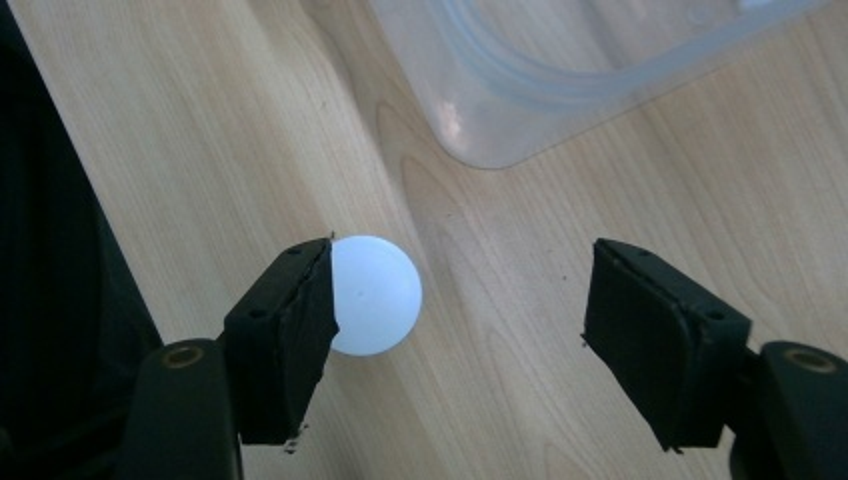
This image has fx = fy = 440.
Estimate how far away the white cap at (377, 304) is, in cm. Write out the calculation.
Real span: about 3.8 cm
Opposite edges: (377, 239), (377, 353)
Apparent span = 353 - 239 = 114 px
Distance from the camera = focal length * real span / apparent span = 440 * 3.8 / 114 = 14.7 cm
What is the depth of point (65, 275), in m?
0.26
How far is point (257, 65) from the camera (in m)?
0.20
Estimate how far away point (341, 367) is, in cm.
19.5
